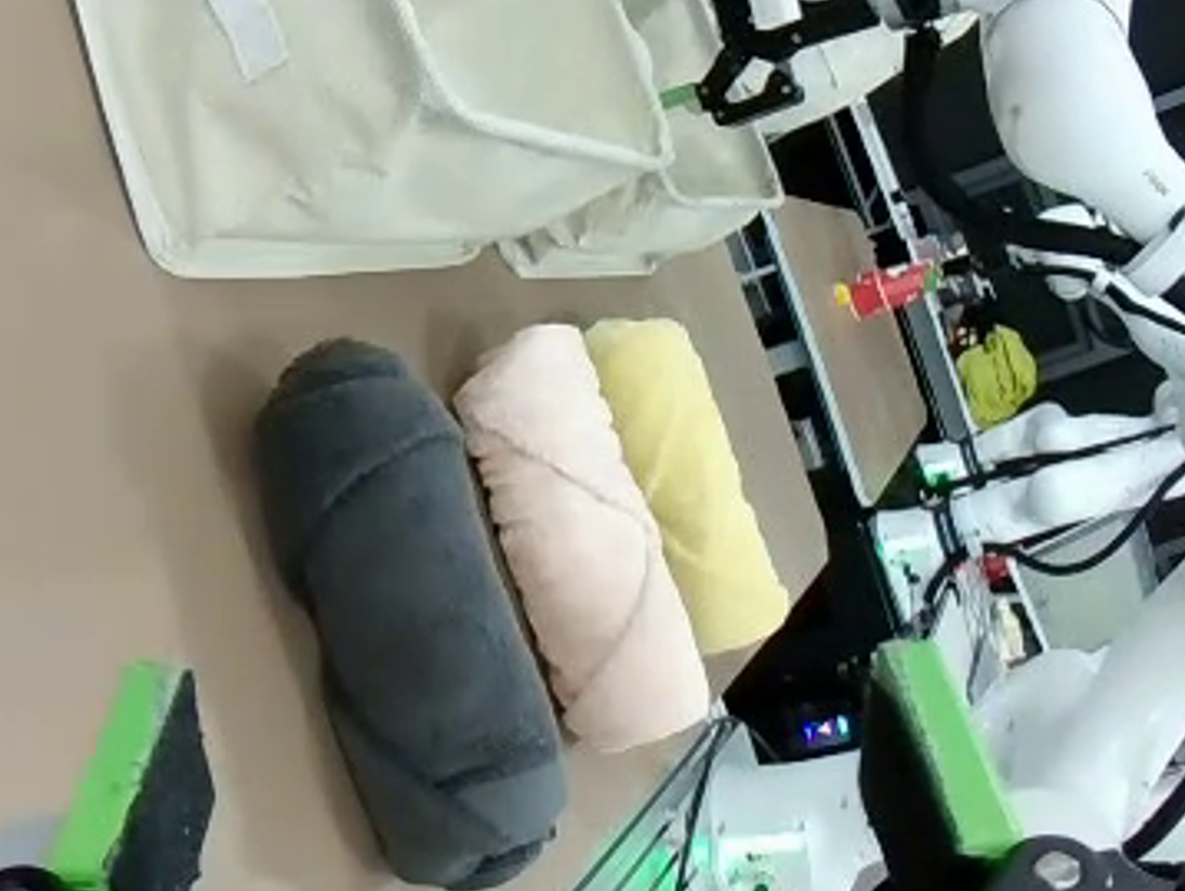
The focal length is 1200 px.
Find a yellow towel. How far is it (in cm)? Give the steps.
Location: (676, 448)
Edge pixels: (630, 322), (750, 641)
Size in pixels = sqrt((750 - 630)**2 + (641 - 322)**2) = 341 px
True size ~ 21.3 cm
Depth = focal length * true size / size in pixels = 1200 * 21.3 / 341 = 75.0 cm
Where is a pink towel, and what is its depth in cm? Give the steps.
Location: (574, 521)
Edge pixels: (510, 342), (653, 741)
Size in pixels = sqrt((653 - 510)**2 + (741 - 342)**2) = 424 px
True size ~ 20.9 cm
Depth = focal length * true size / size in pixels = 1200 * 20.9 / 424 = 59.2 cm
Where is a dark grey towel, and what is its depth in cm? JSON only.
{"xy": [441, 713], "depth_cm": 41.4}
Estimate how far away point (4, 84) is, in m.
0.40
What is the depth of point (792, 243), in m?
2.23
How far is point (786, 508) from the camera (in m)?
1.11
